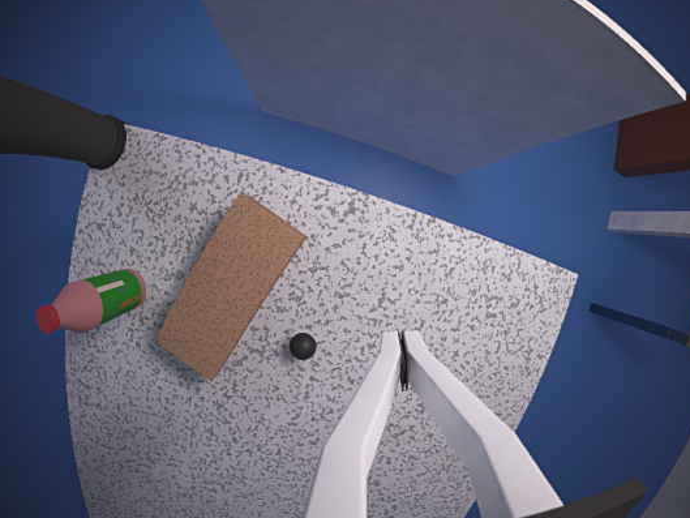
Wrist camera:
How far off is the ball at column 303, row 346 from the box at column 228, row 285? about 13.1 cm
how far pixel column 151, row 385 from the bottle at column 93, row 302 about 22.4 cm
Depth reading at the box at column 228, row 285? about 39.6 cm
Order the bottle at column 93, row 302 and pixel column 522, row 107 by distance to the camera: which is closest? the bottle at column 93, row 302
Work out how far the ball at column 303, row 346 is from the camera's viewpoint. about 44.3 cm
